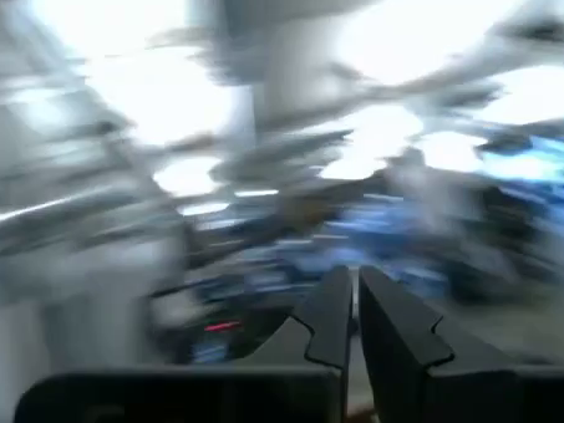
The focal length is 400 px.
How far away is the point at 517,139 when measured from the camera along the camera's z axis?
2310 millimetres

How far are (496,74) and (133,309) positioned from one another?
2600 mm

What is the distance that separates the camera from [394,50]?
2.37 m

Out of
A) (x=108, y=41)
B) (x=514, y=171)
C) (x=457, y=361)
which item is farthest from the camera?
(x=514, y=171)

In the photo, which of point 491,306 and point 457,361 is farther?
point 491,306

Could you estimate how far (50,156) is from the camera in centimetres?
234.9

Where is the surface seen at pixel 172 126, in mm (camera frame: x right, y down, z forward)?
(-637, -503, 2453)

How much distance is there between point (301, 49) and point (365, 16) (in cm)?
41.8

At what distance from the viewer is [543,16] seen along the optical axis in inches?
86.68

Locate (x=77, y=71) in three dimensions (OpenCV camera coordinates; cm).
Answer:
(-111.7, -77.3, 233.3)

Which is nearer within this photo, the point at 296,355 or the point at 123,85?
the point at 296,355

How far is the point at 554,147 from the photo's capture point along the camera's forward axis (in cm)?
221.8

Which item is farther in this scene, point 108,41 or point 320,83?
point 320,83

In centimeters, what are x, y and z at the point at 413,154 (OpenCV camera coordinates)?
(85.8, -36.7, 254.4)

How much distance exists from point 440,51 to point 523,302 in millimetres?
1590

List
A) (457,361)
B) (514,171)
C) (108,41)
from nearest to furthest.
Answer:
(457,361) < (108,41) < (514,171)

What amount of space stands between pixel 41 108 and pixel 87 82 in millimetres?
278

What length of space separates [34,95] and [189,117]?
80.9 centimetres

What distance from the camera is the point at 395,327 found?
75mm

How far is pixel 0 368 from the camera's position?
87.28 inches

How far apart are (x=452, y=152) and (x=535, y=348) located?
126.6 cm

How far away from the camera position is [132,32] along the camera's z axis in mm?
2102

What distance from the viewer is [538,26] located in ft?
7.32
